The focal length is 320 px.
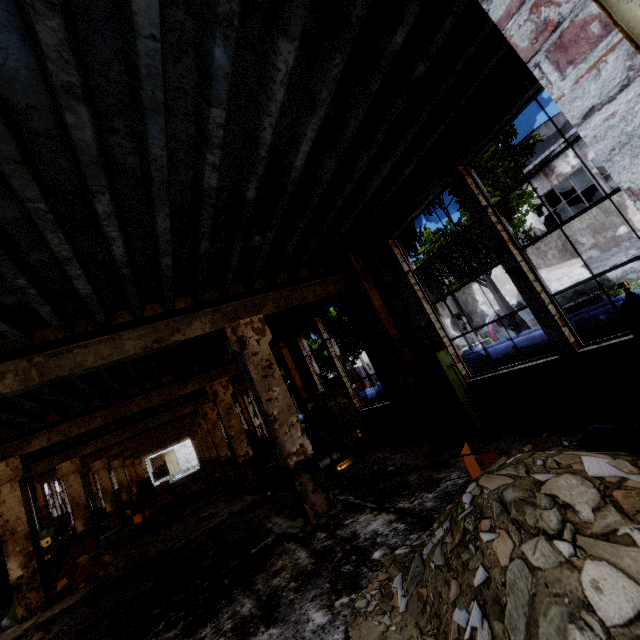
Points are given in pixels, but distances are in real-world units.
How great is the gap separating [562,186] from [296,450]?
2857cm

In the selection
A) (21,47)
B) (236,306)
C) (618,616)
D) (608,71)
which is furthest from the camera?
(236,306)

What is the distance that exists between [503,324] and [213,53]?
55.1ft

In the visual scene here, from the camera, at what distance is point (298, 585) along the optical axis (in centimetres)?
389

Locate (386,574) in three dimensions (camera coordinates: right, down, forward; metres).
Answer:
(0.69, 2.64, 3.32)

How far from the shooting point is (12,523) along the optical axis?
8.41 metres

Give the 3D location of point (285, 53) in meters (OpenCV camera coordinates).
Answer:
(-0.28, -2.15, 2.58)

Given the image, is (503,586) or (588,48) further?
(503,586)

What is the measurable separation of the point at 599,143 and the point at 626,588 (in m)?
2.32

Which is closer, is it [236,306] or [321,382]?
[236,306]

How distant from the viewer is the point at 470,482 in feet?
14.5

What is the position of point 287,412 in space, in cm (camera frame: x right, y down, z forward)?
(-62, 177, 612)

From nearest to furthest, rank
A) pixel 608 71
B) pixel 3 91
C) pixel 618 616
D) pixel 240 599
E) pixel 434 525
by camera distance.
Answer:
pixel 608 71
pixel 618 616
pixel 3 91
pixel 434 525
pixel 240 599

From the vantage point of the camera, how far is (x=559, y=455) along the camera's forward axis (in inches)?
108

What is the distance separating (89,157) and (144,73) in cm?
87

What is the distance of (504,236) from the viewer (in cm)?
471

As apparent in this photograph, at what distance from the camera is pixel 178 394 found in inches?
437

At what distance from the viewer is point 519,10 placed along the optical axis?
1241 millimetres

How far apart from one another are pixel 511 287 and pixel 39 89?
29774 mm

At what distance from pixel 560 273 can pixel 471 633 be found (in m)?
27.0

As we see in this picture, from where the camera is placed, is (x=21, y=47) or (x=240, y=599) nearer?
(x=21, y=47)

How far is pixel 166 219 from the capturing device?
3734 mm

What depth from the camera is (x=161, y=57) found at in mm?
2240
